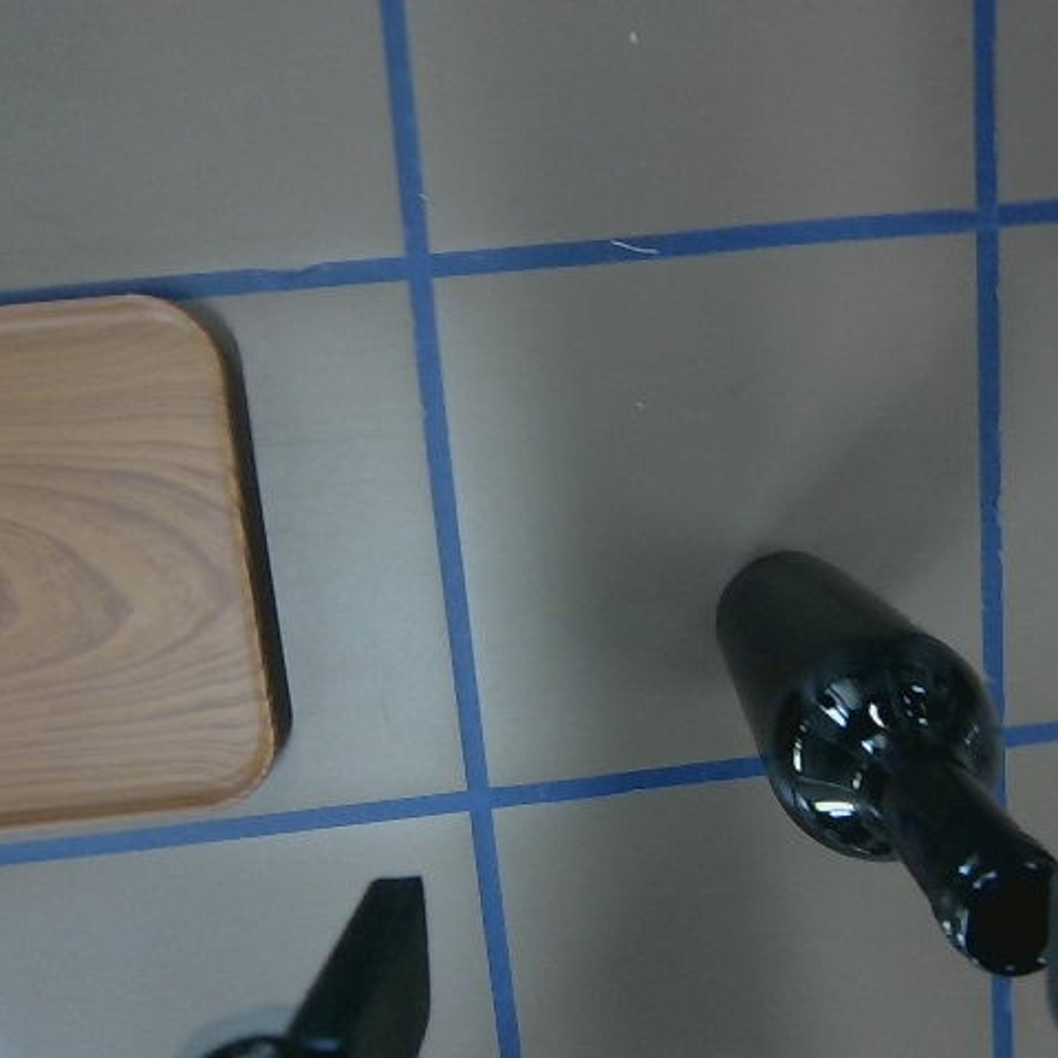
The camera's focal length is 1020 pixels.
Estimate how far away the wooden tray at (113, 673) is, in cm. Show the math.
Physical size ≈ 22.1 cm
Edges: (74, 303), (117, 811)
Size in pixels = √((117 - 74)² + (811 - 303)²) = 510 px
Depth = focal length · physical size / size in pixels = 1020 · 22.1 / 510 = 44.2 cm
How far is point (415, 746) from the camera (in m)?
0.463
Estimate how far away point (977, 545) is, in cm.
46.4
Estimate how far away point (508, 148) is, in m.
0.422
